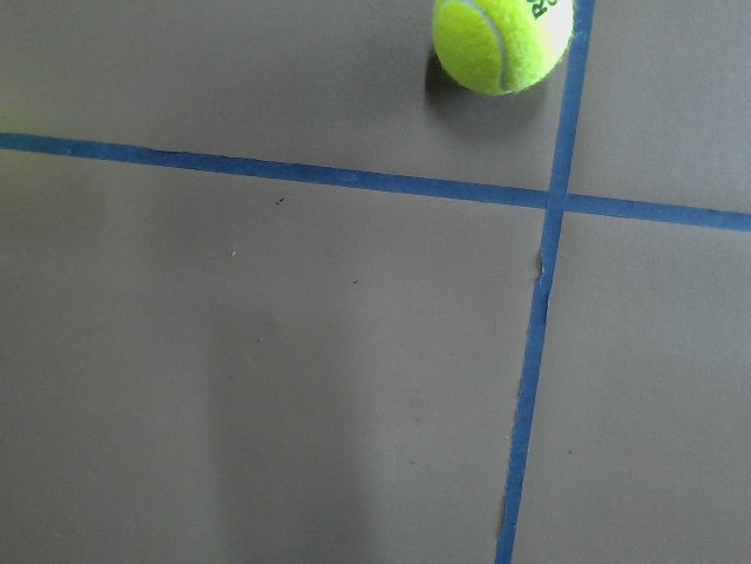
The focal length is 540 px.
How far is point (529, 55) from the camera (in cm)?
25.3
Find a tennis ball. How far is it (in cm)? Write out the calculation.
Location: (496, 46)
Opposite edges: (434, 47), (566, 47)
Apparent size = 566 − 434 = 132 px
True size ≈ 6.3 cm
Distance from the camera = focal length × true size / apparent size = 540 × 6.3 / 132 = 25.8 cm
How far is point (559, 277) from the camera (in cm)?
31.7
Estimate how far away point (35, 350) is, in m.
0.337
